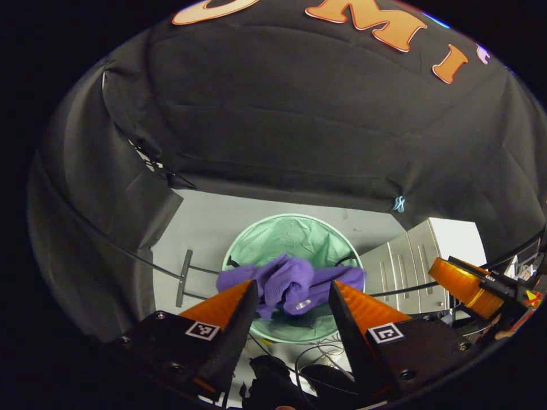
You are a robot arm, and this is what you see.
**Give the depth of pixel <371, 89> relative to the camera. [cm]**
43.7 cm

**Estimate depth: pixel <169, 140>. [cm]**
66.0 cm

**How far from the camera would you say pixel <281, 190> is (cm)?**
100.5 cm

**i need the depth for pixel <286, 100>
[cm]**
51.6 cm

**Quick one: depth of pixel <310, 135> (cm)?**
65.6 cm

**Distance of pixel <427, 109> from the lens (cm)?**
45.1 cm

